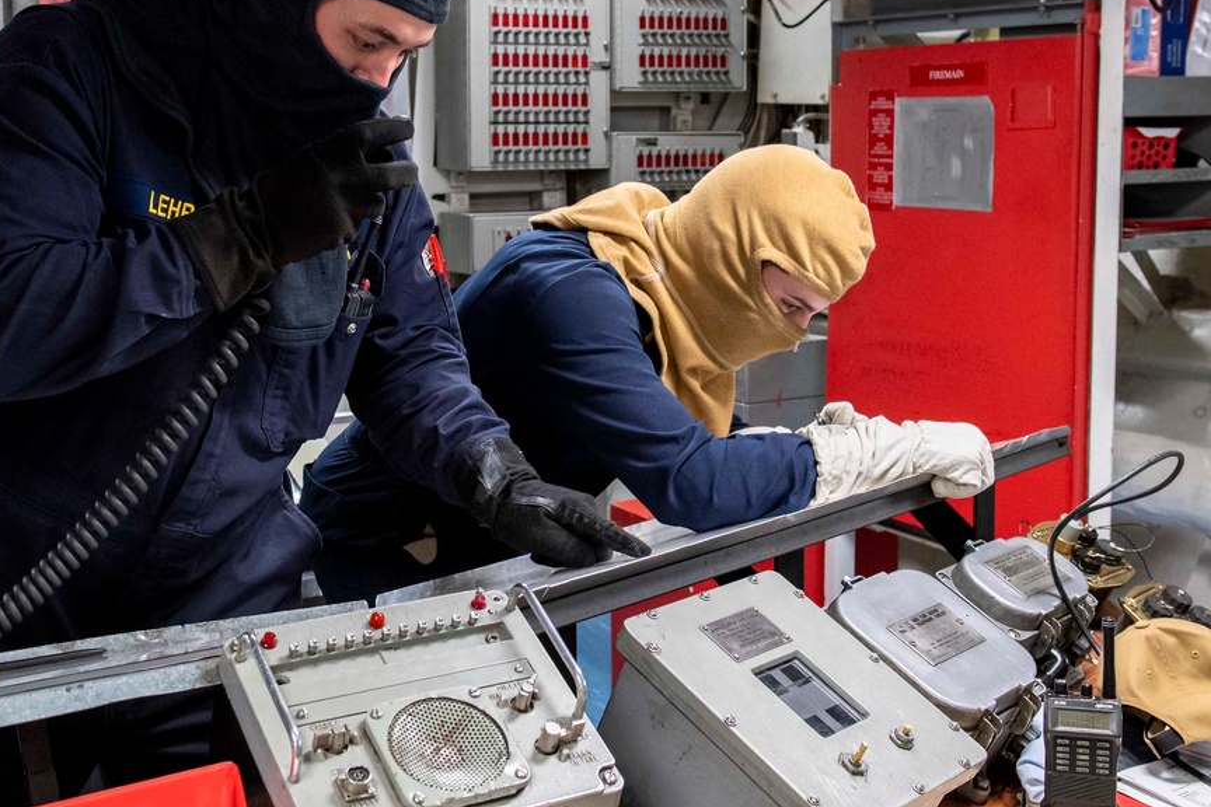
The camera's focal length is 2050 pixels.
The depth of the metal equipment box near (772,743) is 1.74 m.
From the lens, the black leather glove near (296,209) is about 1.78 m away.
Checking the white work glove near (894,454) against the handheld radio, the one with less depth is the handheld radio.
